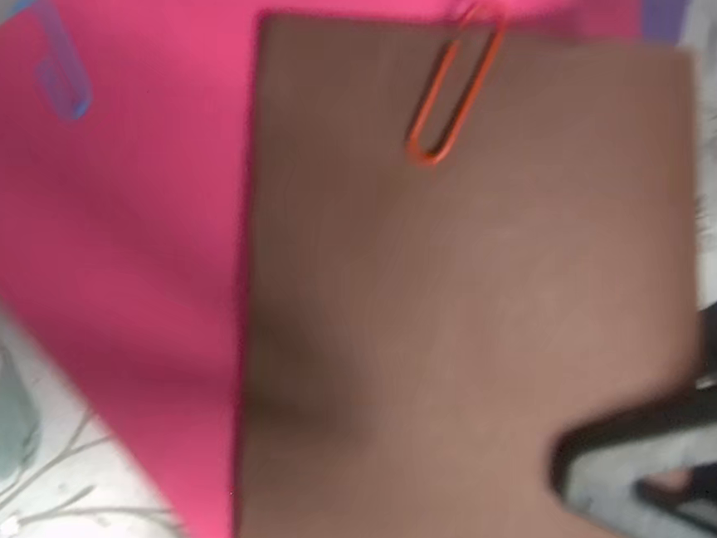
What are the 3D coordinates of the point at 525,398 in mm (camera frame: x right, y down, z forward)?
(37, 29, 137)

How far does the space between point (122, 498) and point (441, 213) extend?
4.22 inches

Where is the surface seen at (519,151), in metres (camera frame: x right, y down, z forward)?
(0.032, -0.023, 0.126)

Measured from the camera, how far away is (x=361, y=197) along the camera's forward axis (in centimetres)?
12.2

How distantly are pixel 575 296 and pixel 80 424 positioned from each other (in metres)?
0.122

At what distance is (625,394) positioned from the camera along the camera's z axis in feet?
0.461

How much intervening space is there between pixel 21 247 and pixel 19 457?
48 mm

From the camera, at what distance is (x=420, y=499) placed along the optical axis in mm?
136

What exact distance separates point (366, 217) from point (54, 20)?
8.7 centimetres

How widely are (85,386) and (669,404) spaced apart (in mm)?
140

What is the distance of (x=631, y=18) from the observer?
306 millimetres

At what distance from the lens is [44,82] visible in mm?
125

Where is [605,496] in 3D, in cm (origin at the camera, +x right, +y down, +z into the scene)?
(5.5, 5.0, 13.8)

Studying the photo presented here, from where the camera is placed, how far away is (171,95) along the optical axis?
0.145m

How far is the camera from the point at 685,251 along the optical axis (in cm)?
13.8

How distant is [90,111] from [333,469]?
101mm

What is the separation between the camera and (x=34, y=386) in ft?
0.410

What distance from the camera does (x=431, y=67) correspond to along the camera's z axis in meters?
0.122
